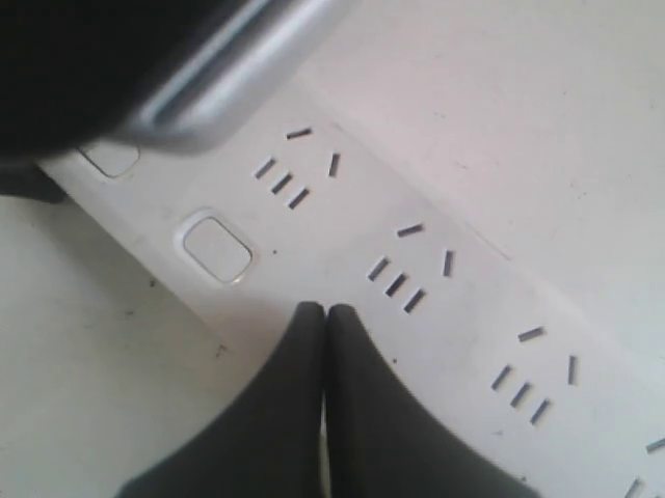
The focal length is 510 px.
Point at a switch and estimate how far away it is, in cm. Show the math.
Pixel: (215, 248)
Edges: (193, 226), (242, 273)
Apparent span = √((242 - 193)² + (273 - 226)²) = 68 px
True span ≈ 1.9 cm
Distance = focal length × true span / apparent span = 510 × 1.9 / 68 = 14.2 cm
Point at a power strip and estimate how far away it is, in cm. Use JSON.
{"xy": [343, 239], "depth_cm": 14.4}
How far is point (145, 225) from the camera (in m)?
0.14
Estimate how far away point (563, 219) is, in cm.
16.6
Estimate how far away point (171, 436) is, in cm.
14.2
